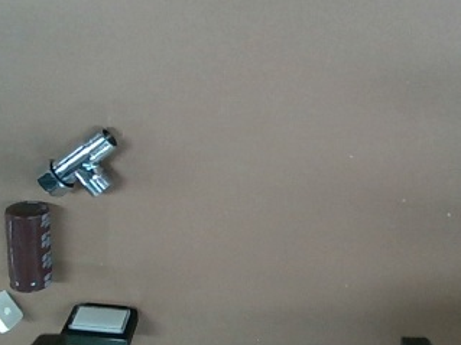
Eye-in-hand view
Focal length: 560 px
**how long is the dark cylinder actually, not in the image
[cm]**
about 6.4 cm

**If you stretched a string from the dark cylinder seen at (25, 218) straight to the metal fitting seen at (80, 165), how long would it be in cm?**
about 5.6 cm

